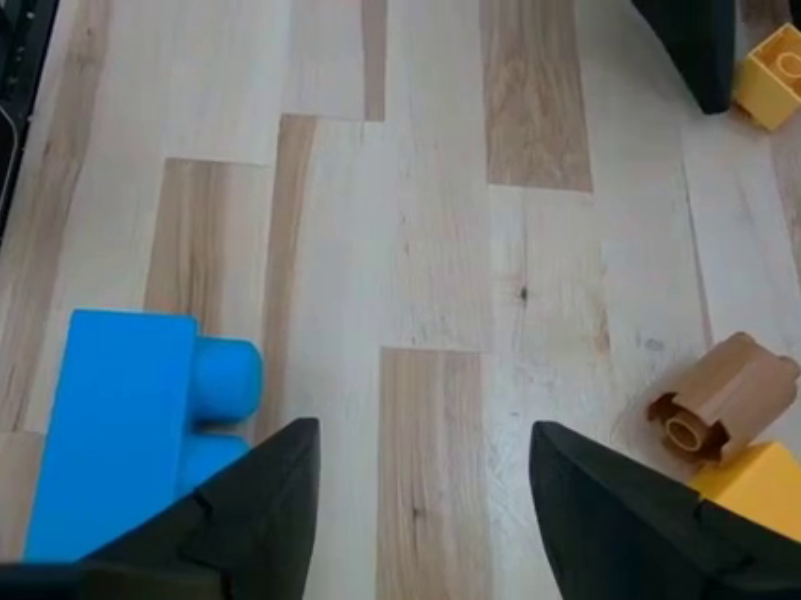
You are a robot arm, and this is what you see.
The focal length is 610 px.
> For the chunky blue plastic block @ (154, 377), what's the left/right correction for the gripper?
Centering the tool tip on the chunky blue plastic block @ (154, 377) calls for a sideways translation of 7.6 centimeters to the left.
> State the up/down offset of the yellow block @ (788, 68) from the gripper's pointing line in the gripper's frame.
In the end effector frame, the vertical misalignment between the approach axis and the yellow block @ (788, 68) is 7.5 centimeters up.
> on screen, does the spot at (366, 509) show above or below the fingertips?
The spot at (366, 509) appears below the fingertips in the photo.
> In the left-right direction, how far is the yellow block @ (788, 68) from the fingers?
In the left-right direction, the yellow block @ (788, 68) is displaced from the claw by 17.8 centimeters to the right.
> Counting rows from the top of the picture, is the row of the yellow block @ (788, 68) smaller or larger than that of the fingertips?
The row number is smaller for the yellow block @ (788, 68).
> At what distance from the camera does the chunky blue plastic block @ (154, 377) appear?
From the lens, the chunky blue plastic block @ (154, 377) is about 18.3 centimeters away.
